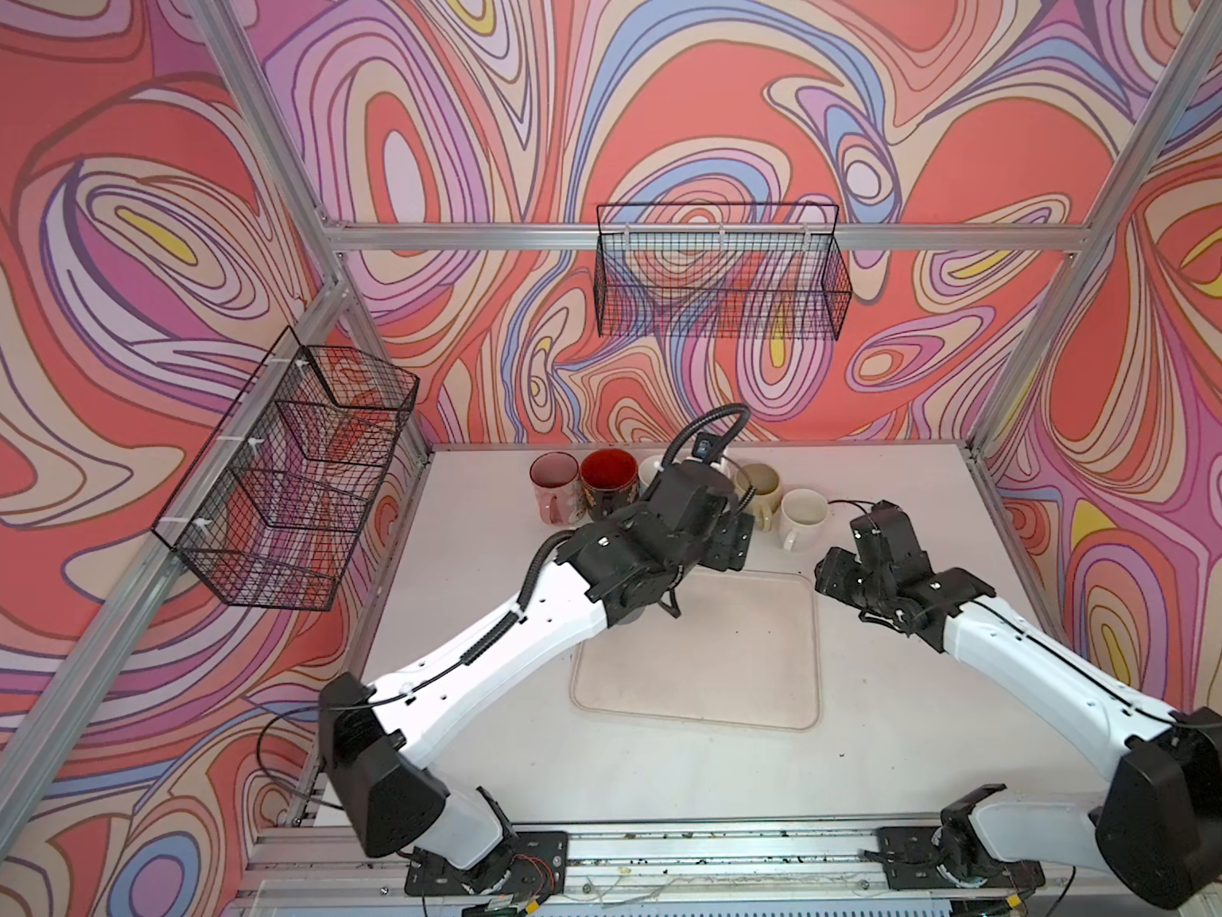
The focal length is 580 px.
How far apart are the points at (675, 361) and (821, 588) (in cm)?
55.7
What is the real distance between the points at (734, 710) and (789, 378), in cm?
63.6
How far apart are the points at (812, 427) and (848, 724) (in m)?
0.619
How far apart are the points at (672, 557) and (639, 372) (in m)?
0.665
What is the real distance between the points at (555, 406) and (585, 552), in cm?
75.0
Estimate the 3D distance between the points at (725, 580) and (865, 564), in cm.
37.1
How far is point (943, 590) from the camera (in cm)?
60.0
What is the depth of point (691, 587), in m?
1.011
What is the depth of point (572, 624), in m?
0.476
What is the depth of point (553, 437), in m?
1.255
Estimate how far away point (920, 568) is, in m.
0.654
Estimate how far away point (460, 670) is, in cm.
43.4
